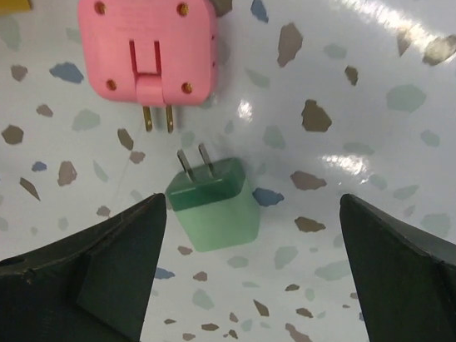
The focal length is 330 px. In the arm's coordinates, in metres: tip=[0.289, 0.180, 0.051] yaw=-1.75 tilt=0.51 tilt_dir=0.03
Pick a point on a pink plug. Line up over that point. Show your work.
Pink plug: pixel (147, 33)
Where the gripper would land: (262, 164)
Offset right in the picture ≈ -0.053 m
Offset up in the picture ≈ 0.072 m
Picture right, in the arm's axes = (cos(yaw), sin(yaw)) = (cos(-1.75), sin(-1.75)) = (-0.178, -0.984)
Picture up, in the arm's axes = (-sin(yaw), cos(yaw)) = (0.984, -0.178)
Move = offset right * picture right + offset up * picture up = -0.053 * (-0.178, -0.984) + 0.072 * (0.984, -0.178) = (0.080, 0.039) m
Target = tip + move = (0.289, 0.180) + (0.080, 0.039) = (0.369, 0.219) m
Length of the move = sqrt(0.080^2 + 0.039^2) = 0.089 m
Lined up already (within 0.02 m)? 0.089 >= 0.02, so no
